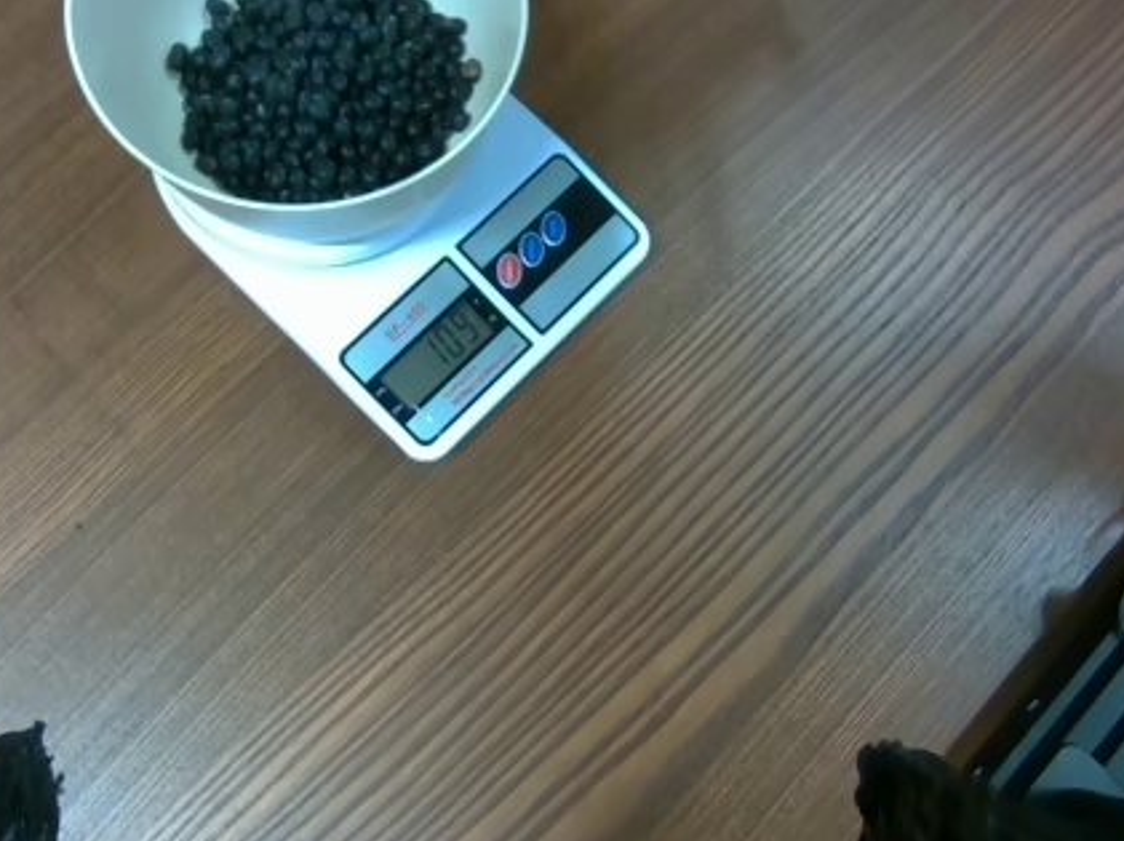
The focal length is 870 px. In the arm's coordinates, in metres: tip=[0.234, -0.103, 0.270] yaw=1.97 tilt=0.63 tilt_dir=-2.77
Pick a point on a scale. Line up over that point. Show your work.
Scale: pixel (425, 319)
Spot straight below the gripper: (462, 670)
Error right in the image ≈ -0.018 m
Error up in the image ≈ 0.150 m
Image right, in the arm's axes = (cos(yaw), sin(yaw)) = (cos(1.97), sin(1.97)) = (-0.389, 0.921)
Image up, in the arm's axes = (-sin(yaw), cos(yaw)) = (-0.921, -0.389)
Move = error right × image right + error up × image up = -0.018 × (-0.389, 0.921) + 0.150 × (-0.921, -0.389) = (-0.131, -0.075) m
New position = tip + move = (0.234, -0.103) + (-0.131, -0.075) = (0.103, -0.178) m
Length of the move = √((-0.131)² + (-0.075)²) = 0.151 m
Lined up already (within 0.02 m)? 0.151 ≥ 0.02, so no
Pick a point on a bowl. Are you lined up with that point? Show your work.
Bowl: pixel (324, 222)
Spot straight below the gripper: (462, 670)
Error right in the image ≈ -0.053 m
Error up in the image ≈ 0.162 m
Image right, in the arm's axes = (cos(yaw), sin(yaw)) = (cos(1.97), sin(1.97)) = (-0.389, 0.921)
Image up, in the arm's axes = (-sin(yaw), cos(yaw)) = (-0.921, -0.389)
Move = error right × image right + error up × image up = -0.053 × (-0.389, 0.921) + 0.162 × (-0.921, -0.389) = (-0.129, -0.112) m
New position = tip + move = (0.234, -0.103) + (-0.129, -0.112) = (0.105, -0.215) m
Length of the move = √((-0.129)² + (-0.112)²) = 0.171 m
Lined up (within 0.02 m)? 0.171 ≥ 0.02, so no
